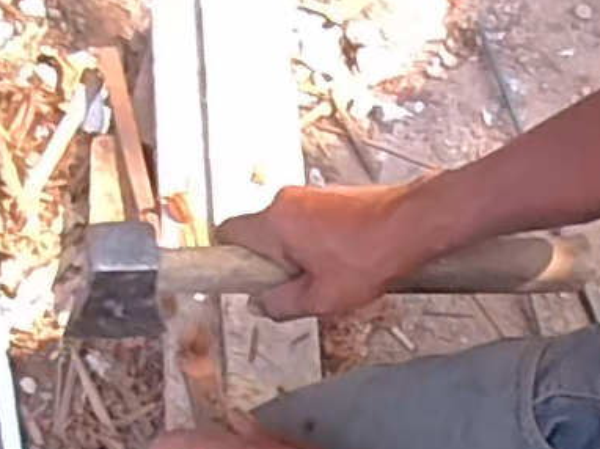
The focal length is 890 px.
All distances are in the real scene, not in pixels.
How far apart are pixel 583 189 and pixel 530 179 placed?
0.03 meters

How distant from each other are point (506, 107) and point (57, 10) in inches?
17.03

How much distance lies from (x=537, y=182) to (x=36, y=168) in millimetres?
484

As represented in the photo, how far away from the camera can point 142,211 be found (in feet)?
2.37

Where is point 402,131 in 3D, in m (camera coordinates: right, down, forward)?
(0.095, -0.086, 0.828)

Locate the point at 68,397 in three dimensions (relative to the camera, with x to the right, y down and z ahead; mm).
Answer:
(-195, 146, 746)

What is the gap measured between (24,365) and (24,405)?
0.115 feet

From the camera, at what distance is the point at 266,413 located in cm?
54.8

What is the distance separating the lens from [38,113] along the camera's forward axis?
2.626 feet

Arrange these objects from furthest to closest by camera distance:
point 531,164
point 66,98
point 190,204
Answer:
point 66,98 → point 190,204 → point 531,164

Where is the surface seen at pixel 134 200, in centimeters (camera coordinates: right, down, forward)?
(-13.5, -2.0, 73.0)

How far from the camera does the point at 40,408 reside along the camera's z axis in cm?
74.2

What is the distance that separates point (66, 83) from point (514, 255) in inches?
17.72

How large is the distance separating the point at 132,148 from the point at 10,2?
220mm

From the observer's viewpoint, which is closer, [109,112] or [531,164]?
[531,164]

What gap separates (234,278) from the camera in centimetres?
52.0

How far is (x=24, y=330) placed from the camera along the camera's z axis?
76.1 centimetres

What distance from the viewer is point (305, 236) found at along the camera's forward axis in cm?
49.9

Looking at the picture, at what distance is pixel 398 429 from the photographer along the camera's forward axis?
476 mm

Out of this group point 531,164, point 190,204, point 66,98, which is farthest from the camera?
point 66,98

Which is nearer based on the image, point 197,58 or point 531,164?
point 531,164

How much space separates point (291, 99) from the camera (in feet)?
2.73

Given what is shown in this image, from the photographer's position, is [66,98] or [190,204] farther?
[66,98]
